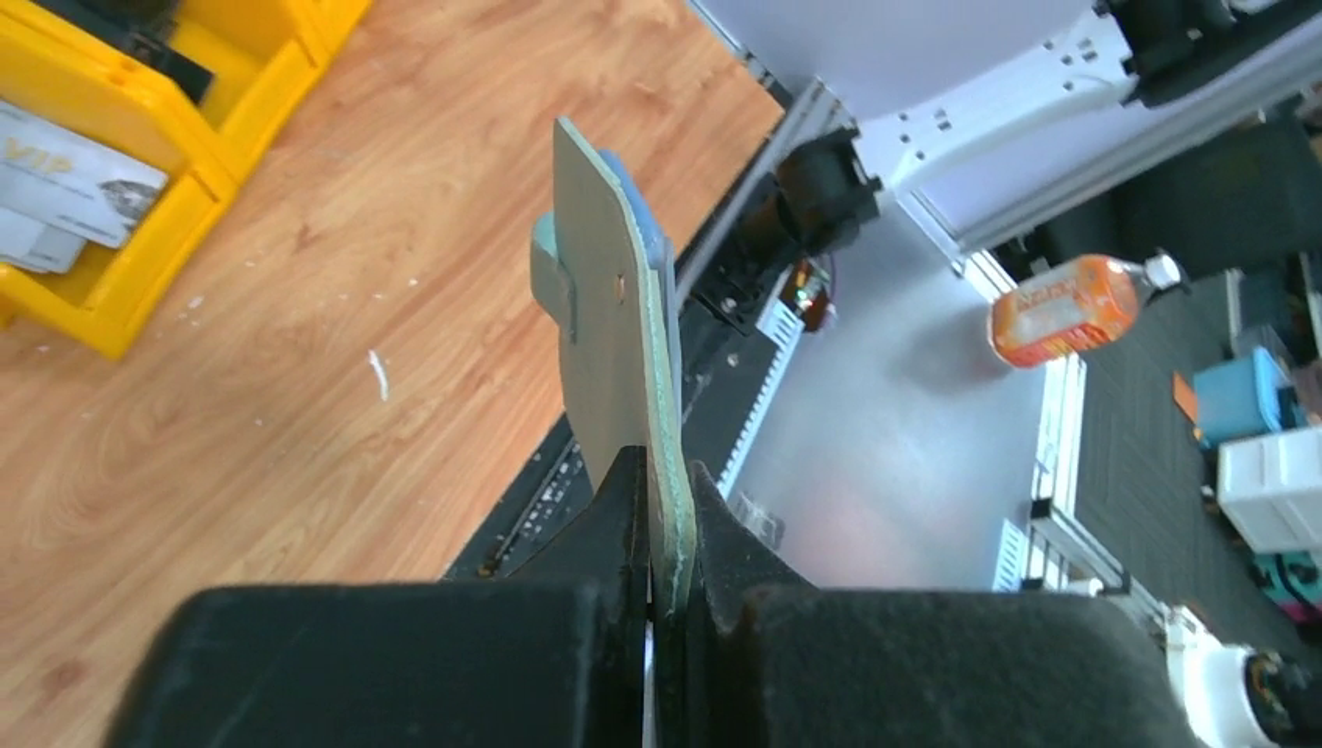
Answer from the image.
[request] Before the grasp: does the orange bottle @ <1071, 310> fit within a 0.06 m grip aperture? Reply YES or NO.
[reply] NO
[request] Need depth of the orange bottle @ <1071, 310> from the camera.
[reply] 76.8 cm
